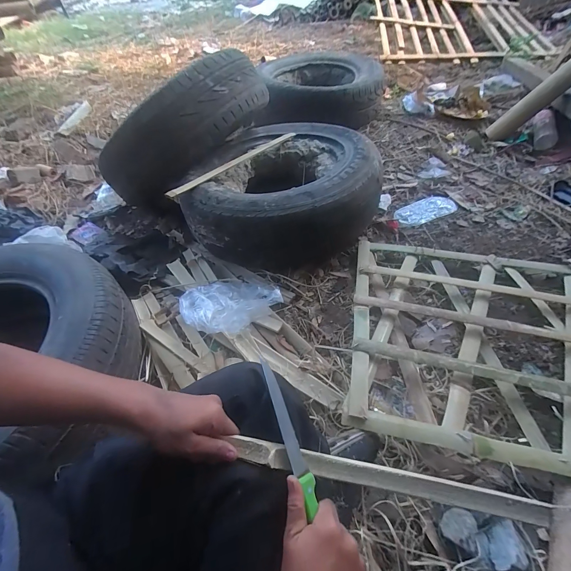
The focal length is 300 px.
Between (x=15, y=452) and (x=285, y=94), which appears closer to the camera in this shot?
(x=15, y=452)

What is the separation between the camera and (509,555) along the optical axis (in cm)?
39.3

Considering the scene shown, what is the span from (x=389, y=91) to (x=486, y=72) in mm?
576

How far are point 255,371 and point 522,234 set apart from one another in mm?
878

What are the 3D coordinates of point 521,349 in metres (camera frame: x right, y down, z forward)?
(0.476, 0.130, 0.618)

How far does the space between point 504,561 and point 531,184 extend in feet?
3.48

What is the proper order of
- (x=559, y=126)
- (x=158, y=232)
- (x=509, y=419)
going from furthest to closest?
(x=559, y=126) → (x=158, y=232) → (x=509, y=419)

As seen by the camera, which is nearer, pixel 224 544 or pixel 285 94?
pixel 224 544

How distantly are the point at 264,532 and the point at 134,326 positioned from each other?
470 mm

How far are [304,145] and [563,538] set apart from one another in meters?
1.01

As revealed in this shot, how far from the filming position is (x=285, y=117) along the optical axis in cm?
124.5

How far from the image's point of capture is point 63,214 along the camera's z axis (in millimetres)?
1153

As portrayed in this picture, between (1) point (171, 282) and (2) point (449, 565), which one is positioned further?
(1) point (171, 282)

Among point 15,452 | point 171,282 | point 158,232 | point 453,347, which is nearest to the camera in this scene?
point 15,452

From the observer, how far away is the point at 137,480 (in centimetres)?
33.4

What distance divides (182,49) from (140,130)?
1.96m

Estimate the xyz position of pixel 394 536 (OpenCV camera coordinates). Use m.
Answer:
(0.150, 0.350, 0.419)

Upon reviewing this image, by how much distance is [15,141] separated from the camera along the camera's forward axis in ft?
4.45

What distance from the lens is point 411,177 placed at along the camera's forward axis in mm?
1055

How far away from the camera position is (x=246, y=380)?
392 mm

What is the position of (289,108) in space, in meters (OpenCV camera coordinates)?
(0.014, -0.733, 1.235)

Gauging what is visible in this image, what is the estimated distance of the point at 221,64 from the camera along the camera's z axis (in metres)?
0.79

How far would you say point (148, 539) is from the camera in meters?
0.31
